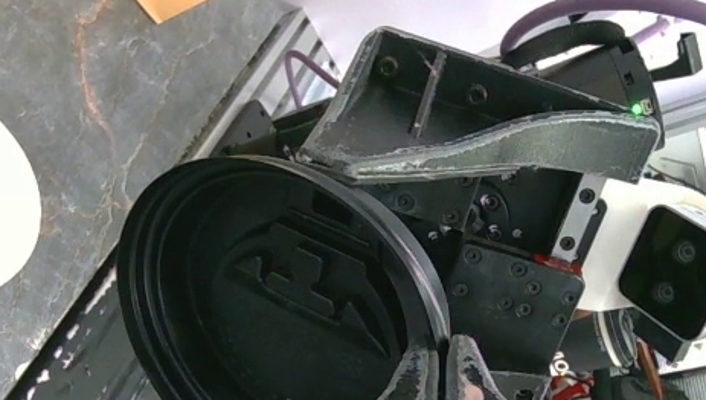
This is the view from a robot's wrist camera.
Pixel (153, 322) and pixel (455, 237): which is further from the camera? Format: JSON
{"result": "pixel (455, 237)"}
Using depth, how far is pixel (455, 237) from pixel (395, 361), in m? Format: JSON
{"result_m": 0.103}
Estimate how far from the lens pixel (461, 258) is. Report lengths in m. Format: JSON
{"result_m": 0.243}
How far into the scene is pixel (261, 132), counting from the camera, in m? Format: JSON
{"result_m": 0.652}
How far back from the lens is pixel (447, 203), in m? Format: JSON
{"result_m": 0.239}
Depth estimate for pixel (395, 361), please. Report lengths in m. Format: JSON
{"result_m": 0.155}
